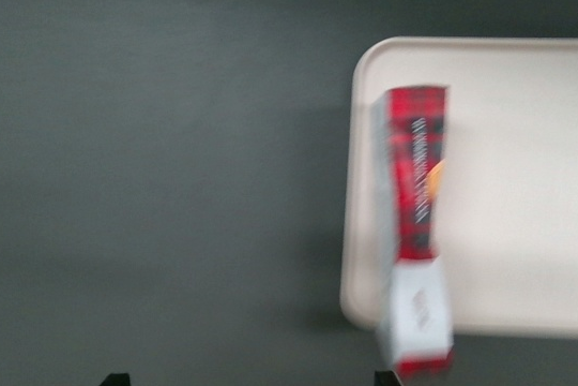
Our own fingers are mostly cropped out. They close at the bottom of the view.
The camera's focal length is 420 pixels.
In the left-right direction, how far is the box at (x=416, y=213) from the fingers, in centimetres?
right: 11.3
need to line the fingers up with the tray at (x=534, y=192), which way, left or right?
right
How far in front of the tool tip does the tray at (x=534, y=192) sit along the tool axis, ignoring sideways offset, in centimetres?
24.0
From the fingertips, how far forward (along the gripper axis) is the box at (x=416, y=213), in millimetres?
149
